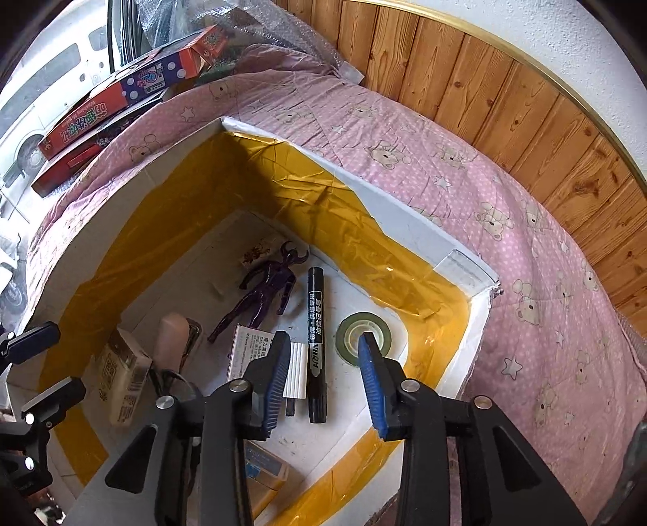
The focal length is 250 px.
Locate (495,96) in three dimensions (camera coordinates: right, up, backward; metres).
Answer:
(0.297, 0.306, -0.265)

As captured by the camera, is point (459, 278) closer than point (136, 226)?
Yes

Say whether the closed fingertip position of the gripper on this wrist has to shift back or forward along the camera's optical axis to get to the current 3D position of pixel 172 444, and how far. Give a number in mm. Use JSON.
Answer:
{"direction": "back", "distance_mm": 80}

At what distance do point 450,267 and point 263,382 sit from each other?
113 mm

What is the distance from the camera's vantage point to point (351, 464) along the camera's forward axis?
0.125 meters

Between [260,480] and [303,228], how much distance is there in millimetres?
200

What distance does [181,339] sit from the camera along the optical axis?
16.9 cm

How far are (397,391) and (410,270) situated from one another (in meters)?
0.097

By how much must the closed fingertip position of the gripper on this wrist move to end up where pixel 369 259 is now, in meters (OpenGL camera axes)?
(0.033, 0.048, -0.052)

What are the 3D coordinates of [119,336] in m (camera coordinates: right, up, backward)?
(-0.188, -0.057, -0.168)

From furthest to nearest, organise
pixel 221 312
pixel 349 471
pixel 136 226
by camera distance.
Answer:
pixel 221 312 > pixel 136 226 > pixel 349 471

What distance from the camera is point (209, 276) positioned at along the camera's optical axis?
0.225 metres

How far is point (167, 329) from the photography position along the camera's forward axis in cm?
16.4

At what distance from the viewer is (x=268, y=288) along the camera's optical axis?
0.214 metres

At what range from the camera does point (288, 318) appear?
21.6cm

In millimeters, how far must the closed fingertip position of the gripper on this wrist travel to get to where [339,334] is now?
82

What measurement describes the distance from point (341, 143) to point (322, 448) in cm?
37.0

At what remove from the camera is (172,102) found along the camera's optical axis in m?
0.286

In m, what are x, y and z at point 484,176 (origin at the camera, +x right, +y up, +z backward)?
(0.265, 0.162, -0.325)

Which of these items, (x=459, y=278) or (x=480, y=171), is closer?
(x=459, y=278)

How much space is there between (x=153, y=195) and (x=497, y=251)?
377 millimetres

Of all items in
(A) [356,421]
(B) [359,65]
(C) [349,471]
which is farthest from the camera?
(B) [359,65]

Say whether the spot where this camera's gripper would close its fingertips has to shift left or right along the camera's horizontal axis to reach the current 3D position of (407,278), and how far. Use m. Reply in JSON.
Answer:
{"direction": "right", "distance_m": 0.057}

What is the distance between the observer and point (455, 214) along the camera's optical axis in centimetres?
28.6

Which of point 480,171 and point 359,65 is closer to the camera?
point 480,171

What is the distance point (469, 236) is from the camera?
0.894 feet

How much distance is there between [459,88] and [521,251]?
1.014 feet
